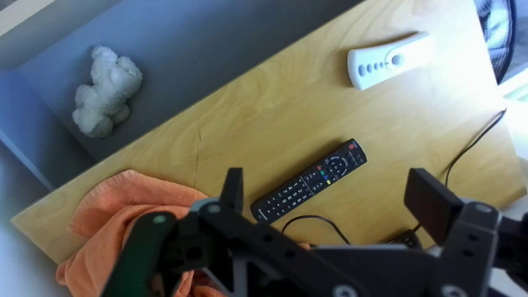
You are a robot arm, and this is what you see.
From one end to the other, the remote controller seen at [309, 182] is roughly 8.3 in.
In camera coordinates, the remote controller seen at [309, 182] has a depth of 19.8 in.
